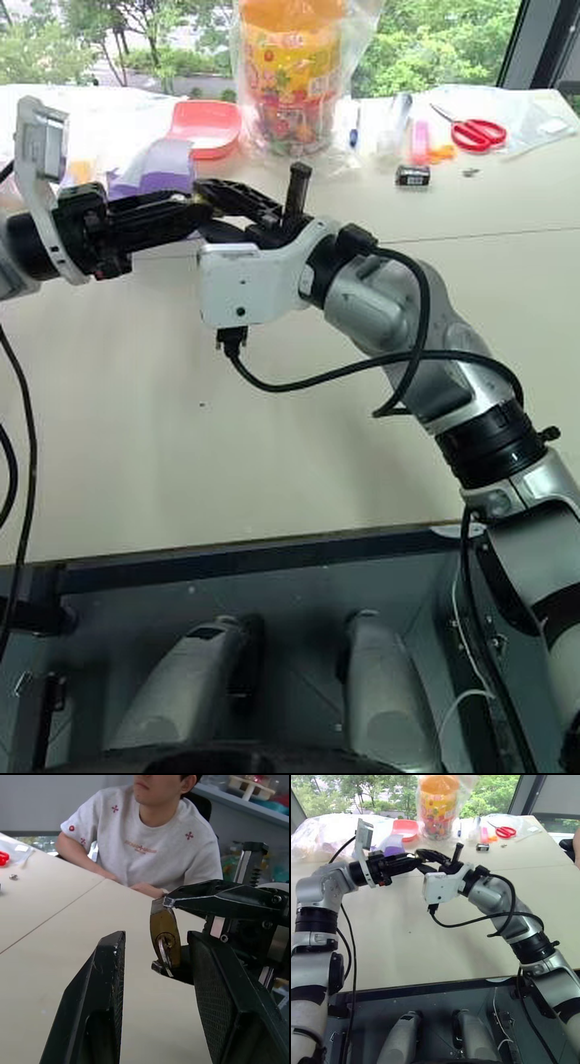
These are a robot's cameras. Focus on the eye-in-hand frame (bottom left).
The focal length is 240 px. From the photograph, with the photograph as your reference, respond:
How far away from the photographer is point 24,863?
22.98 inches

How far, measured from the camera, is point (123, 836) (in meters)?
0.84

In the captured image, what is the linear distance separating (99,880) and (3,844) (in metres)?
0.28

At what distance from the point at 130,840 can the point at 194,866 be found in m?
0.24

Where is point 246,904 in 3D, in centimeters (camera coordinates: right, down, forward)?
(4.8, -0.7, 11.3)

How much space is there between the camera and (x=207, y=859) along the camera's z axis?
32.41 inches

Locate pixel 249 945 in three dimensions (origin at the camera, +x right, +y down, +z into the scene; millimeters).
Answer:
(57, 14, 133)

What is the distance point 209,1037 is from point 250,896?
6.9 centimetres

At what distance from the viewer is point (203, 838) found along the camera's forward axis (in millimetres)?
810

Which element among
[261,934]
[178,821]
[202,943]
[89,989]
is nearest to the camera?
[89,989]

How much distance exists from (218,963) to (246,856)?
0.10 metres

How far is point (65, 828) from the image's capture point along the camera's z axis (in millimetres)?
868

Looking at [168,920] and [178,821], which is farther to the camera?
[178,821]

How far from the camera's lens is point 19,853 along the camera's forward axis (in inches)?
24.63

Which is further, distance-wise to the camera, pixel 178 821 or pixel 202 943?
pixel 178 821

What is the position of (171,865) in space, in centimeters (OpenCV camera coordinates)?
(9.3, -18.9, 84.0)

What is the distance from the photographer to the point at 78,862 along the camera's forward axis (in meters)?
0.82

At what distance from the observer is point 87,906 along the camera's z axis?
19.84 inches

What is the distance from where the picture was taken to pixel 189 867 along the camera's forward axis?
0.84 m

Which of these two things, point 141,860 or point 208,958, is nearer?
point 208,958

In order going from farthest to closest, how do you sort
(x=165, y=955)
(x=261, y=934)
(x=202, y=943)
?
(x=261, y=934)
(x=165, y=955)
(x=202, y=943)

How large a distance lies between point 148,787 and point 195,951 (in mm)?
745

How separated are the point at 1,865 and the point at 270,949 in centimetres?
57.8
